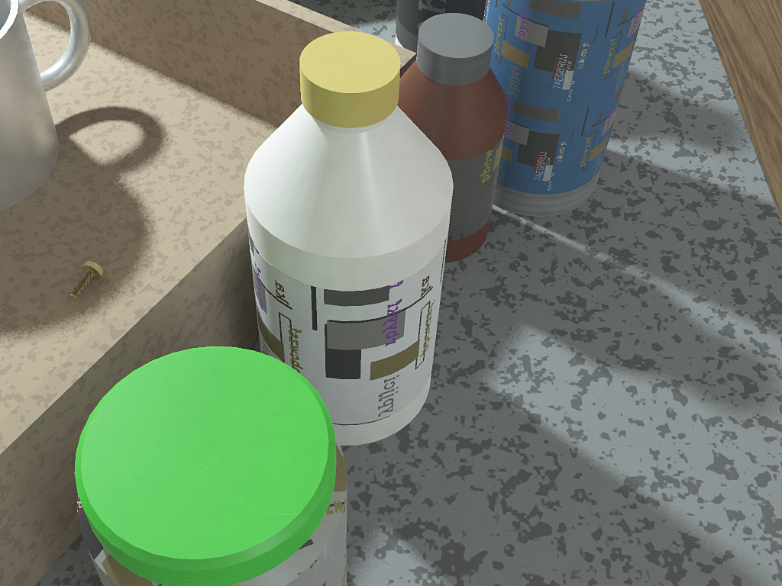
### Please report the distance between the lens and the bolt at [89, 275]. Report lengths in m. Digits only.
0.434

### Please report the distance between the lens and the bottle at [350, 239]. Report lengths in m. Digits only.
0.307

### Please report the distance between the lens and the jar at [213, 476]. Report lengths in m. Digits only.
0.259

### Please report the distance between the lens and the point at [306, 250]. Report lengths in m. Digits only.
0.310

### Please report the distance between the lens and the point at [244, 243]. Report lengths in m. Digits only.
0.377

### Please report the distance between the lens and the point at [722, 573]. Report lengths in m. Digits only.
0.365

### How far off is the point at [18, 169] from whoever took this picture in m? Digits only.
0.459

